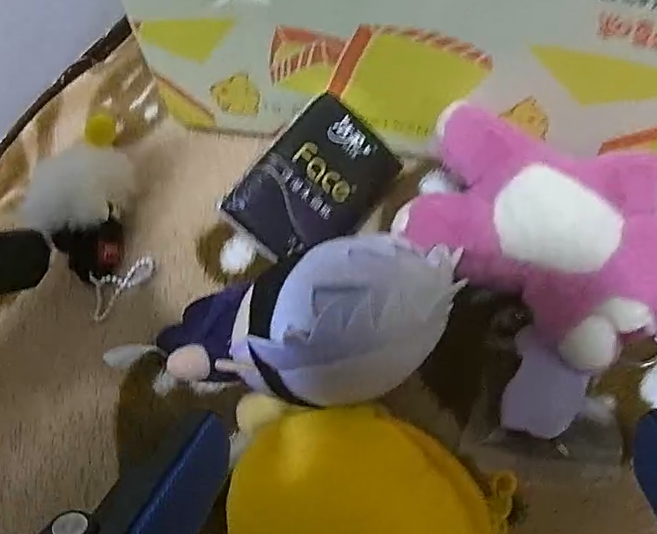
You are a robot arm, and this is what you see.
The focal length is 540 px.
the point at (438, 487) z-depth: 14 cm
depth at the point at (117, 355): 22 cm
the point at (628, 369) z-depth: 17 cm
farther object (the point at (346, 187) | the point at (468, 232)): the point at (346, 187)
measured depth of the point at (451, 122): 18 cm
